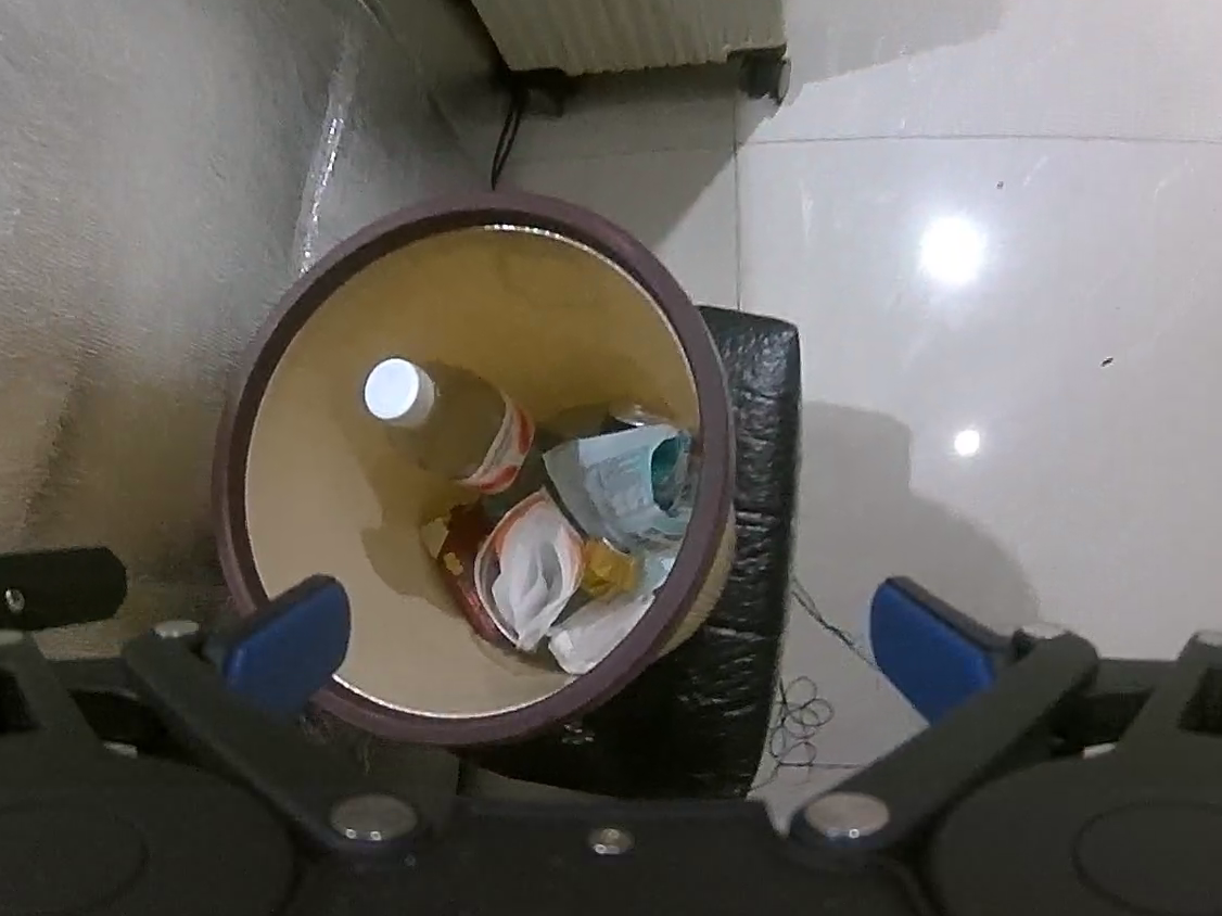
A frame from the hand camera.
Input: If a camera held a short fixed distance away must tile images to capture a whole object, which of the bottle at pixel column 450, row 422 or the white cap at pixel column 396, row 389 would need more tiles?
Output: the bottle
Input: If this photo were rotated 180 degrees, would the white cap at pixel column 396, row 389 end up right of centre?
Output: yes
